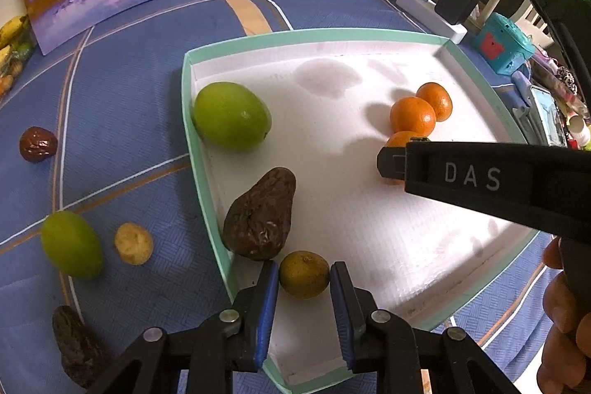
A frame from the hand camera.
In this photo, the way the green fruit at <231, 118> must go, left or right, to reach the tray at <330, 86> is right.
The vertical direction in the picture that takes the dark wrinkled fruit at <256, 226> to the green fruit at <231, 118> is up.
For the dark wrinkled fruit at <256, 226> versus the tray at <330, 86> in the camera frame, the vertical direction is down.
